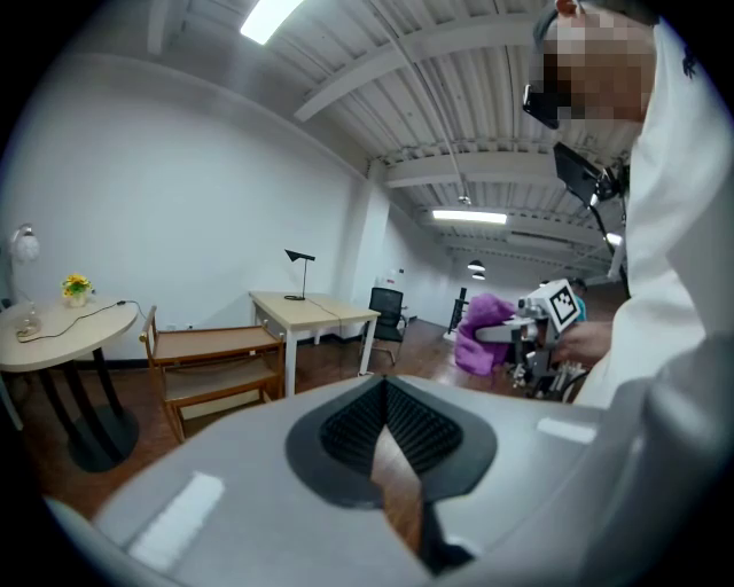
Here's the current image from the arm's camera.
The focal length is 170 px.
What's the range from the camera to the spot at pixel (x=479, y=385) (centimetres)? approx. 171.2 centimetres
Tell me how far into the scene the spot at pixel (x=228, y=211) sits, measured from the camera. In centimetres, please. approx. 117.0 centimetres
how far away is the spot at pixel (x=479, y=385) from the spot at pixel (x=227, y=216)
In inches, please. approx. 123.7 inches
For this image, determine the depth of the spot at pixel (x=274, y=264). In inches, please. approx. 63.6 inches
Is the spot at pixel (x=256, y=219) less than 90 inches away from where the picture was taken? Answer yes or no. yes
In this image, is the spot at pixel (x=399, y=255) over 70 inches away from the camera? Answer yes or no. yes
